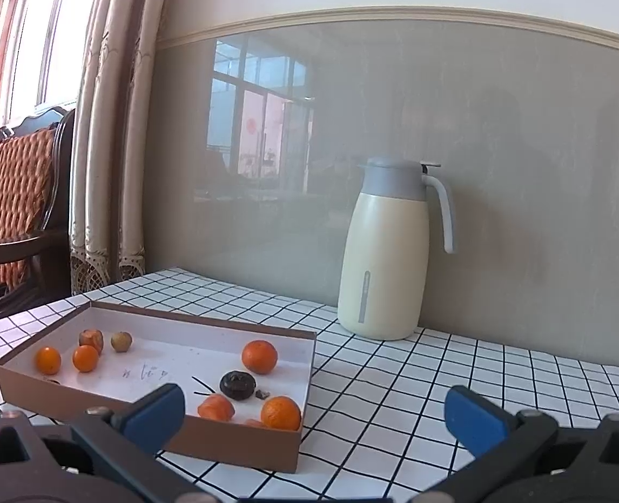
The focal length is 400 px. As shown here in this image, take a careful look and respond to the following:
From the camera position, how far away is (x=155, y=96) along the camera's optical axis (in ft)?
2.942

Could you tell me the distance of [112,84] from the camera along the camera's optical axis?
78.5cm

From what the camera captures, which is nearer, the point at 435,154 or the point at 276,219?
the point at 435,154

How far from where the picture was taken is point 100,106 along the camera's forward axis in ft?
2.553

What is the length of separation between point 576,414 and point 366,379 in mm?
284

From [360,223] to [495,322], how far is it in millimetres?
288

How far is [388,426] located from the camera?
386 mm

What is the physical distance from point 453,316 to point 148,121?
0.820m

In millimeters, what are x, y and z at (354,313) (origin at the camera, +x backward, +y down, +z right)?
(-608, 93, 68)

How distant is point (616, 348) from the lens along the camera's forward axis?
1.740ft

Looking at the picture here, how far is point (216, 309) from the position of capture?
0.670m

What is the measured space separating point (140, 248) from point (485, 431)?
921mm

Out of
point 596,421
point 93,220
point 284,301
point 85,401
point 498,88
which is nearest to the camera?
point 85,401

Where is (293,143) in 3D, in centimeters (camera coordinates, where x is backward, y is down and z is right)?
(-75.4, -20.7, -3.1)

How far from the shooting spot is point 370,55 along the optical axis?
0.667 meters

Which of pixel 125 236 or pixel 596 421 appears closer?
pixel 596 421

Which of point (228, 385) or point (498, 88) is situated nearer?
point (228, 385)

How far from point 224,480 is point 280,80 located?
701 millimetres

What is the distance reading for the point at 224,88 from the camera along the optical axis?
808mm

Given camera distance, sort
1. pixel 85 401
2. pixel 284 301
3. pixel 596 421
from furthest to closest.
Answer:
pixel 284 301, pixel 596 421, pixel 85 401

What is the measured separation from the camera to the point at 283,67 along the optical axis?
29.26 inches

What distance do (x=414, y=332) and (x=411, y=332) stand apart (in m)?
0.031

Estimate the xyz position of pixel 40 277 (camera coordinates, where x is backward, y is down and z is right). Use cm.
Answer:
(-86.9, 5.0, -69.3)
